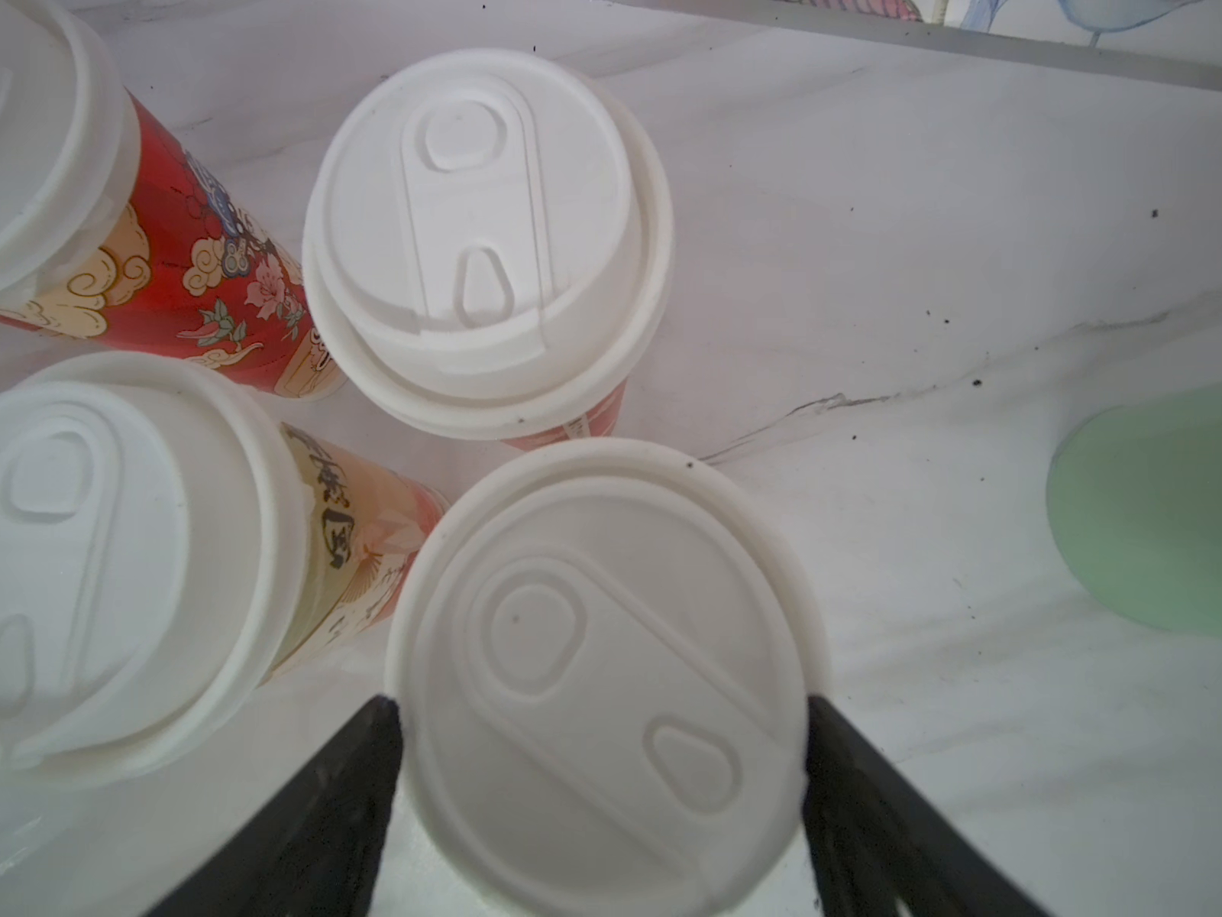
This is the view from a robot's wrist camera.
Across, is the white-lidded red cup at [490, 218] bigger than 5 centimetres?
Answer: yes
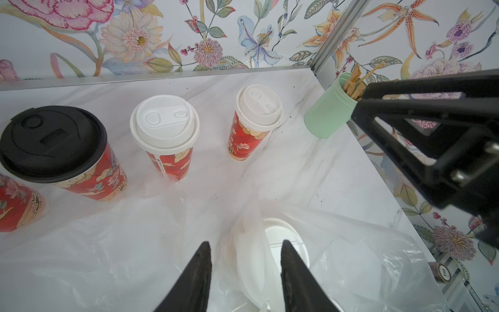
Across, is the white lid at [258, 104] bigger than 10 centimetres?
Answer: no
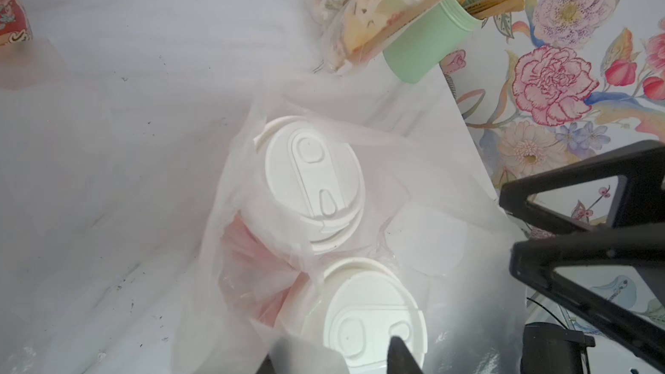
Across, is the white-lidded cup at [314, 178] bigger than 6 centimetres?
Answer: yes
